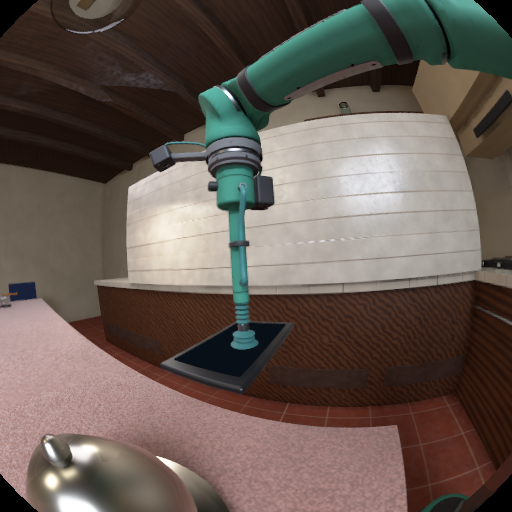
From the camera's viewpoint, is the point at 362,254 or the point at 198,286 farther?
the point at 198,286

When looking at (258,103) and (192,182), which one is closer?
(258,103)

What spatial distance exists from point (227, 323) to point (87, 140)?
11.636ft

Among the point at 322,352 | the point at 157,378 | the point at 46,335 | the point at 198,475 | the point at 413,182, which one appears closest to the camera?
the point at 198,475

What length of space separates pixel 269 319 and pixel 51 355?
1.203 meters

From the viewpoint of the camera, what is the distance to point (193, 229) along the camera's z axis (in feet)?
4.676

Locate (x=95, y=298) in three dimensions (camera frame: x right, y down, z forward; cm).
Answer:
(-365.9, 96.9, 353.5)

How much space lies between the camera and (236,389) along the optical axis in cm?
13.6

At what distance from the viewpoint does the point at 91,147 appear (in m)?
2.319

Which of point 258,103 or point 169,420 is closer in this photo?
point 258,103

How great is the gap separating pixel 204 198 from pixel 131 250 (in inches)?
39.93

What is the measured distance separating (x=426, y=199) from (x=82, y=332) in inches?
180.44

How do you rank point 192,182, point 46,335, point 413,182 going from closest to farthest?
1. point 46,335
2. point 413,182
3. point 192,182

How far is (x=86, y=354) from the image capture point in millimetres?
483

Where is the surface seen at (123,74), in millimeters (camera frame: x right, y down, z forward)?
(-1449, -1985, 1223)

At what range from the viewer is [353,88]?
1728 mm

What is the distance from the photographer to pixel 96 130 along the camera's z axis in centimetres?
188.5

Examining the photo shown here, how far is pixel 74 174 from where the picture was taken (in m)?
2.914

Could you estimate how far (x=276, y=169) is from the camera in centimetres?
117.4

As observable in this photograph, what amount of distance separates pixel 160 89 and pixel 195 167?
1493mm

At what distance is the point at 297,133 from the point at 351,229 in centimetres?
69.4

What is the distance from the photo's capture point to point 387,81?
147.0 centimetres

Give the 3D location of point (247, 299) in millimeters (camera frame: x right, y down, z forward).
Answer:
(-9, 48, 220)
